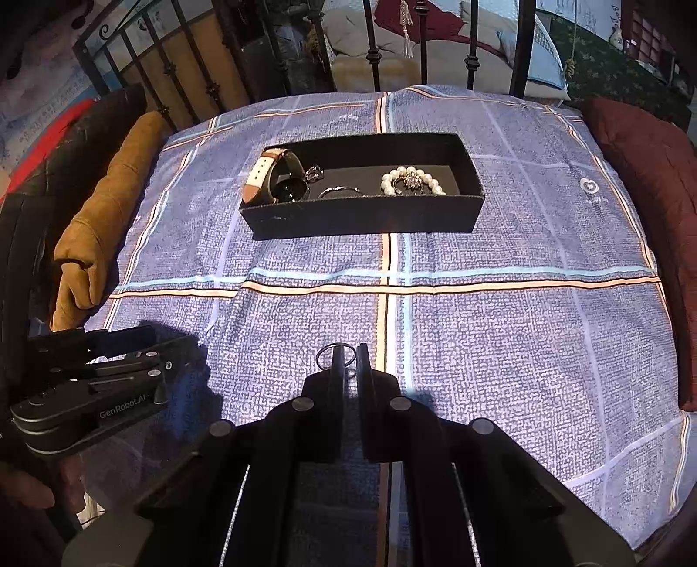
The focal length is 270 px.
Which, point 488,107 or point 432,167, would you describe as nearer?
point 432,167

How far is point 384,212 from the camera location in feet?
0.663

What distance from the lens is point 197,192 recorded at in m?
0.290

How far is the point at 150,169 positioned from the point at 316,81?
5.082 ft

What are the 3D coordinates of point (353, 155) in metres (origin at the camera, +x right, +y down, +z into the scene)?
(0.007, -0.130, 0.256)

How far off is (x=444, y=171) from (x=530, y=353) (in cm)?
19.7

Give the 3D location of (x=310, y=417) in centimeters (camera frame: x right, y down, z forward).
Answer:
(-1.1, 4.3, 7.6)

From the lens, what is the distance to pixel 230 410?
157mm

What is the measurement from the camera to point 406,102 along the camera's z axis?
0.320m

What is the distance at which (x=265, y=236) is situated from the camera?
0.234 m

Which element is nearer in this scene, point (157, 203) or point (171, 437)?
point (171, 437)

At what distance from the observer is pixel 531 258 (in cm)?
18.6

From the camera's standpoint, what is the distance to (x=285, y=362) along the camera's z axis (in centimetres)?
17.5

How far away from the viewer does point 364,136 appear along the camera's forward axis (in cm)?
23.4

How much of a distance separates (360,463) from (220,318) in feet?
0.493

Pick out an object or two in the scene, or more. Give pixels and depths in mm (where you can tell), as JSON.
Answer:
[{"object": "thin metal ring", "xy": [333, 354]}, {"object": "tray", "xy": [366, 216], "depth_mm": 207}]

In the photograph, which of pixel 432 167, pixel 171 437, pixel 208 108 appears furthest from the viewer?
pixel 208 108

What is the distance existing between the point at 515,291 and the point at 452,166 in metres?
0.149
